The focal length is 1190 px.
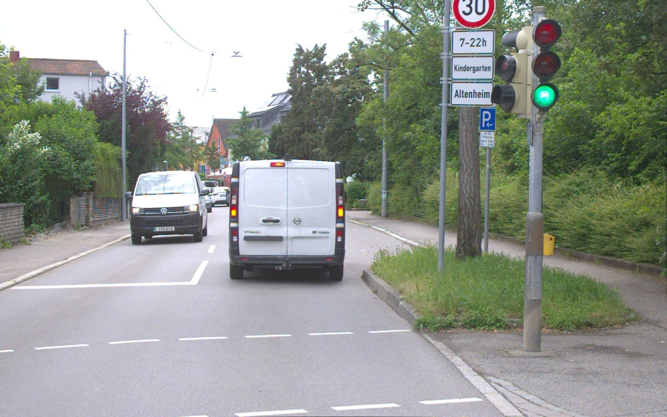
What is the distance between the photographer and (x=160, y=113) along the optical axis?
5639 centimetres

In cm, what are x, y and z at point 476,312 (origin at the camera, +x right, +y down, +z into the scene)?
(160, 118, 1311)

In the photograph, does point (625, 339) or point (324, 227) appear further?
point (324, 227)

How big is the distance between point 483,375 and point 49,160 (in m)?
29.9

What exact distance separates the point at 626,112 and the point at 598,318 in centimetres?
1313

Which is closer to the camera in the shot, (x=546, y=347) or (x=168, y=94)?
(x=546, y=347)

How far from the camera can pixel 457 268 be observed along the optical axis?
55.5 ft

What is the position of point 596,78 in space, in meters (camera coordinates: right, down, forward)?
(6.16, -2.90, 27.60)

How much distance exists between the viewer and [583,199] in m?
24.6

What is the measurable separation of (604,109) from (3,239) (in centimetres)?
1385

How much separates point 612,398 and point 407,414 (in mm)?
1828

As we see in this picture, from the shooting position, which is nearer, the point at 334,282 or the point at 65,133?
the point at 334,282

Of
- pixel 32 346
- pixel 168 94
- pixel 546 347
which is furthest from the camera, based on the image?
pixel 168 94

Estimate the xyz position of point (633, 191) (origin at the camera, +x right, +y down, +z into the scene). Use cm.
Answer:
(596, -24, 2347)

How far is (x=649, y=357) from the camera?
36.8ft

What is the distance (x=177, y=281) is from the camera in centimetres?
1924

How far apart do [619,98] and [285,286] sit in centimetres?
1217

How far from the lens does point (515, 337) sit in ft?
41.4

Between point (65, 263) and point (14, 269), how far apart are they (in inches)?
85.0

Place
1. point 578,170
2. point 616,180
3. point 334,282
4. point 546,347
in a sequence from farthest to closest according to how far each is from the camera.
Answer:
point 578,170 > point 616,180 > point 334,282 > point 546,347

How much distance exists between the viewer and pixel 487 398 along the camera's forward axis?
8896mm

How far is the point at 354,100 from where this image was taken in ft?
249

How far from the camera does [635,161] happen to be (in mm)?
25913
